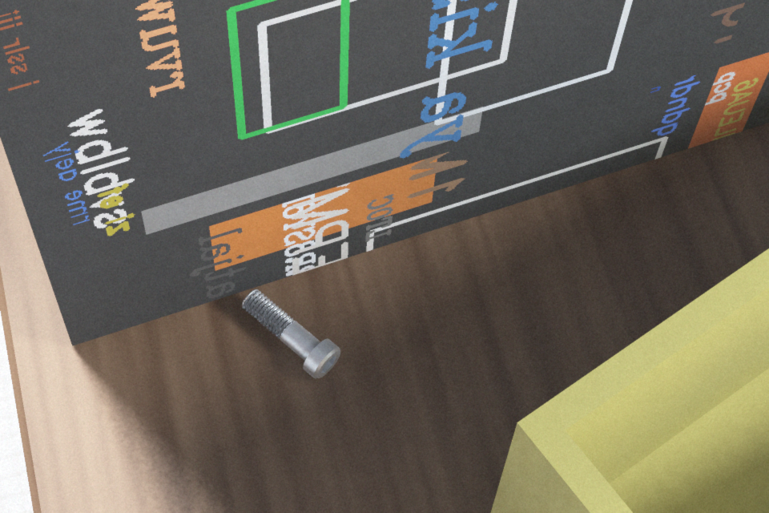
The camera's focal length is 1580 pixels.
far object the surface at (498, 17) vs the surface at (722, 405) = surface at (722, 405)
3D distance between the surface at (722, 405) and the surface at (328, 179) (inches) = 4.2
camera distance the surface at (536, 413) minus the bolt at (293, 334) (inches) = -3.1
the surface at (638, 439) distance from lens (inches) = 13.5
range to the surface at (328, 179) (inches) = 13.8
